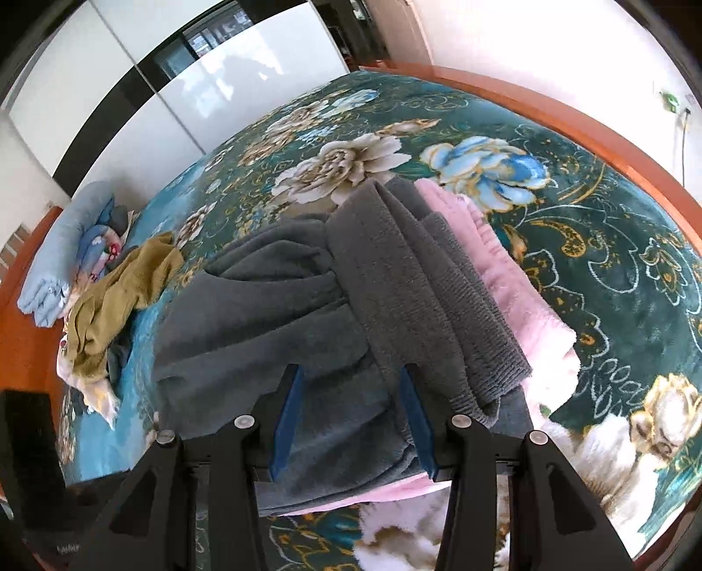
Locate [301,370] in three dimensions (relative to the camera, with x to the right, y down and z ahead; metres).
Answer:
(-0.020, 0.029, 0.108)

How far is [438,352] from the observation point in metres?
0.104

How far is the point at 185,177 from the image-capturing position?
1043 millimetres

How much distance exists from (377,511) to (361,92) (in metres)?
0.977

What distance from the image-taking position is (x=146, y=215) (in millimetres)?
1077

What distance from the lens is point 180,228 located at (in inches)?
25.65

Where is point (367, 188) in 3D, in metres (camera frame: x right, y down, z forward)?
(0.010, -0.064, 0.145)

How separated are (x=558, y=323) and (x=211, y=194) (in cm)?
82.8

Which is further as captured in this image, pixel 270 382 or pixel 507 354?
pixel 270 382

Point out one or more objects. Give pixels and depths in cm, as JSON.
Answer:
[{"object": "folded pink fleece", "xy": [527, 303], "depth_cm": 12.4}, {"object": "grey garment", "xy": [272, 316], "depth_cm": 13.4}, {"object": "mustard-yellow garment", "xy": [119, 303], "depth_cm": 43.4}]

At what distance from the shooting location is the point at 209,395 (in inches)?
4.97

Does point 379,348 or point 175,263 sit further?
point 175,263

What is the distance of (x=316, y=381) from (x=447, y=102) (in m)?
0.607

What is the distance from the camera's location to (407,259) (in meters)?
0.122

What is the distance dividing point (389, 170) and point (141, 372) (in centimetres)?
56.8

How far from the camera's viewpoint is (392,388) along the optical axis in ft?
0.368

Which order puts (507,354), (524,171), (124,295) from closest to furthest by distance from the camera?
(507,354) < (524,171) < (124,295)

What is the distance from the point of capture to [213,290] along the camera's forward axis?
0.142m
